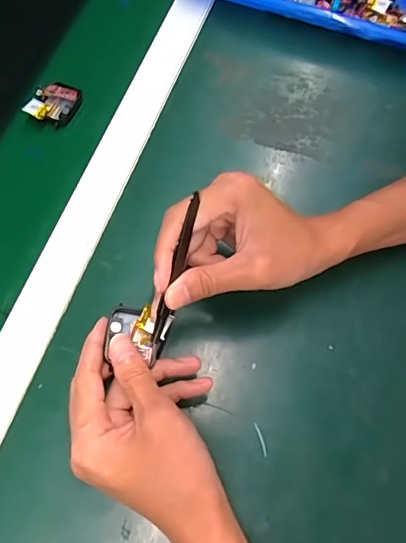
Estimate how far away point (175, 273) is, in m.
0.31
